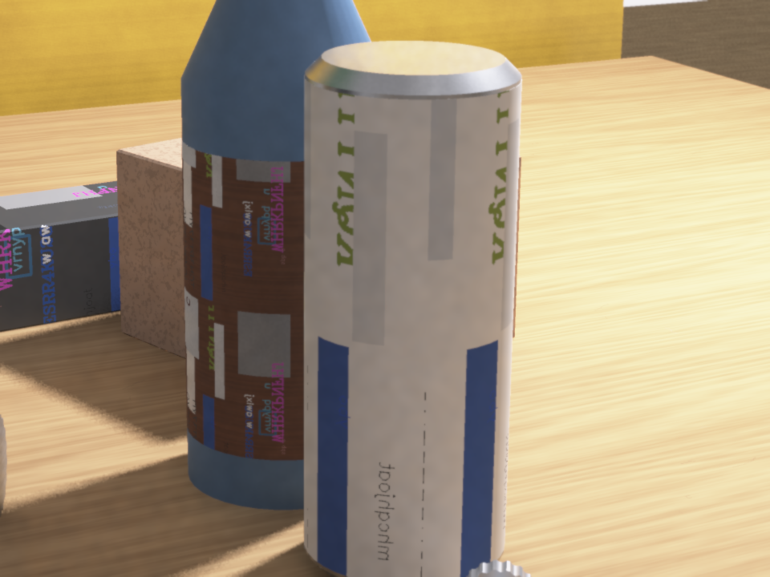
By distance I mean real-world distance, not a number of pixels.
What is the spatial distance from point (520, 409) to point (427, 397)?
5.90 inches

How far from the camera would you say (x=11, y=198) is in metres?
0.70

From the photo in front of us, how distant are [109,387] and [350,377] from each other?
178mm

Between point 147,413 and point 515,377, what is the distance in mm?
124

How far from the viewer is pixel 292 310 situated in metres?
0.51

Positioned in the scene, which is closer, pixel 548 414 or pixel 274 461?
pixel 274 461

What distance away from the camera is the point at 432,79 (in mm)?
439

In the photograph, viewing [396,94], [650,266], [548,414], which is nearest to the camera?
[396,94]

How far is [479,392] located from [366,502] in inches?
1.54

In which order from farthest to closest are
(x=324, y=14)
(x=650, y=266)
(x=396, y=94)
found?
(x=650, y=266)
(x=324, y=14)
(x=396, y=94)

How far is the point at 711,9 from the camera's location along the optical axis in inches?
240.22

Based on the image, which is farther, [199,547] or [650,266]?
[650,266]

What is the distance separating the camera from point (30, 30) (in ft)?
3.45

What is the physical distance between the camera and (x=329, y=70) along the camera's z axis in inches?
17.69

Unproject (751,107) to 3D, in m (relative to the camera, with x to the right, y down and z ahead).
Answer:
(0.204, -0.101, 1.053)

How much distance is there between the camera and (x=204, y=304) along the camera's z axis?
52.0 cm

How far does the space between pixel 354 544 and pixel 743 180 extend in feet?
1.54

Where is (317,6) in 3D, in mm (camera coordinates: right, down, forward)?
(-18, -74, 499)

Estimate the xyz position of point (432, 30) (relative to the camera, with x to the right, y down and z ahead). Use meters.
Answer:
(0.030, -0.160, 1.175)

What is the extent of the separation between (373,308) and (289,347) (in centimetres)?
6.6

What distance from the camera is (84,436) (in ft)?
1.90

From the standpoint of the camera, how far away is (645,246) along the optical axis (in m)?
0.79
